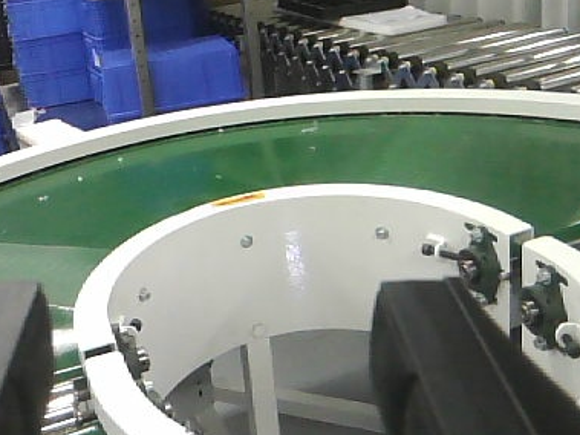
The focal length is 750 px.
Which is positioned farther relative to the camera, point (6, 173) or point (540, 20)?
point (540, 20)

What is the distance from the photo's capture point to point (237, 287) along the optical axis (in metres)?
1.156

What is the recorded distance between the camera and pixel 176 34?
3126mm

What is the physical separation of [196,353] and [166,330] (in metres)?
0.099

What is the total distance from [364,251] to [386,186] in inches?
6.26

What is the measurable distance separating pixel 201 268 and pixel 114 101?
4.948 ft

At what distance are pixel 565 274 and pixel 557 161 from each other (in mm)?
456

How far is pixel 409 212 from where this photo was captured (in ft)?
3.609

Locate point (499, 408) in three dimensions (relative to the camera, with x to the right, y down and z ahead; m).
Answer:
(0.025, 0.022, 0.096)

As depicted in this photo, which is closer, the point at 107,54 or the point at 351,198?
the point at 351,198

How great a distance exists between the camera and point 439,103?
1587 mm

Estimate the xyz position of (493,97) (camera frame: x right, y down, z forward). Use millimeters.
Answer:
(405, -242, 1548)

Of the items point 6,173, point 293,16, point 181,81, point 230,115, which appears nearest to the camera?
point 6,173

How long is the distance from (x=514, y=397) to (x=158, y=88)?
242.8 cm

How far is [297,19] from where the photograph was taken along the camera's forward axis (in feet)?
10.097

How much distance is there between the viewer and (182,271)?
3.553ft

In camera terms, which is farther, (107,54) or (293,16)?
(293,16)

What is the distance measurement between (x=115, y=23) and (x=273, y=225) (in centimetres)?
211.8

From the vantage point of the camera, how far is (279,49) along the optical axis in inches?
113.62

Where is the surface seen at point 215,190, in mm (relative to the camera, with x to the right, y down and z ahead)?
(-130, -46, 1308)

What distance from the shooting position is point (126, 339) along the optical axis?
858 millimetres

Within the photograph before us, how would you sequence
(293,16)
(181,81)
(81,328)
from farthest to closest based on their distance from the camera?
(293,16) → (181,81) → (81,328)

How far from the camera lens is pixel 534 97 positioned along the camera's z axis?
1.519 metres
